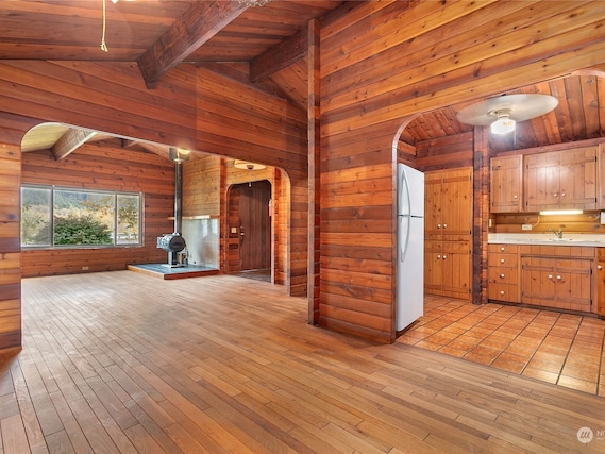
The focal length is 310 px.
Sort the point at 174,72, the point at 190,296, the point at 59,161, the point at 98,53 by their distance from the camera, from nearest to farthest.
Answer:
the point at 98,53 < the point at 174,72 < the point at 190,296 < the point at 59,161

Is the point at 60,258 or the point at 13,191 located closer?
the point at 13,191

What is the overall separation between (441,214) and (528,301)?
1.82m

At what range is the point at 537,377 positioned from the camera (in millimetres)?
2356

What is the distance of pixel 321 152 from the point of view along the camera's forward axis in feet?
12.5

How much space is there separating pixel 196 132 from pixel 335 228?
2.46 metres

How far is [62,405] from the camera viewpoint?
2.11m

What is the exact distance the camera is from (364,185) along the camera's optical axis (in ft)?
11.1

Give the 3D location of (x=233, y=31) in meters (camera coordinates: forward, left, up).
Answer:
(4.01, 0.87, 2.49)

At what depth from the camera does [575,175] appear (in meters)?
4.38

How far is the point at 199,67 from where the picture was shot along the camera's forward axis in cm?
454

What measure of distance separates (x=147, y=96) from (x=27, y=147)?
16.7 ft

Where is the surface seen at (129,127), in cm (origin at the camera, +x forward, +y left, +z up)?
(388, 210, 122)

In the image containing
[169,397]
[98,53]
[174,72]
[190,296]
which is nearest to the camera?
[169,397]

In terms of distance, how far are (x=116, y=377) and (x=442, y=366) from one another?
8.66ft

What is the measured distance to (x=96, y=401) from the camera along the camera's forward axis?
215cm

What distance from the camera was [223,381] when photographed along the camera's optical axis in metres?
2.41

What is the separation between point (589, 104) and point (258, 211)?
7.22 meters

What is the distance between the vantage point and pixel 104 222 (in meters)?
8.72

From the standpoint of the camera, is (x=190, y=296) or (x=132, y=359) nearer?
(x=132, y=359)

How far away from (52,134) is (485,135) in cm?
830

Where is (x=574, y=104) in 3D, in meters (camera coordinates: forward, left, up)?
(4.02, -3.66, 1.64)

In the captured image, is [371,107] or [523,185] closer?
[371,107]
